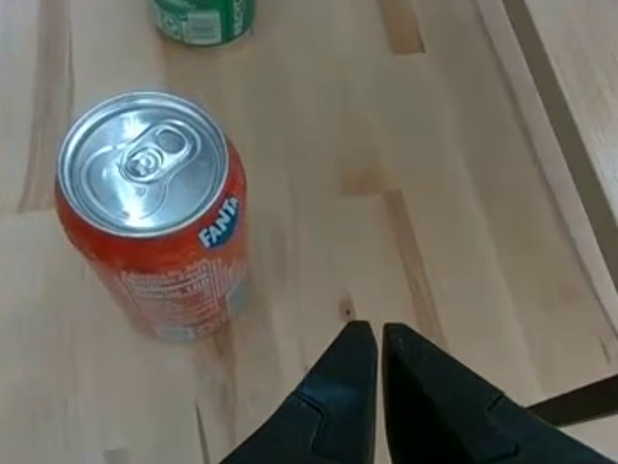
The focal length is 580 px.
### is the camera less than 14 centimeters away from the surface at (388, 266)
no

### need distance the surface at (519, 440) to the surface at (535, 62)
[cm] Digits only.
17.2

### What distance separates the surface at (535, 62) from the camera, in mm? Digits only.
201

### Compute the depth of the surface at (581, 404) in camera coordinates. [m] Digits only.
0.193

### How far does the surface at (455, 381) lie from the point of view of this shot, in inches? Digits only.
3.0

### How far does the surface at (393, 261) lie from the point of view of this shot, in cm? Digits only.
31.6

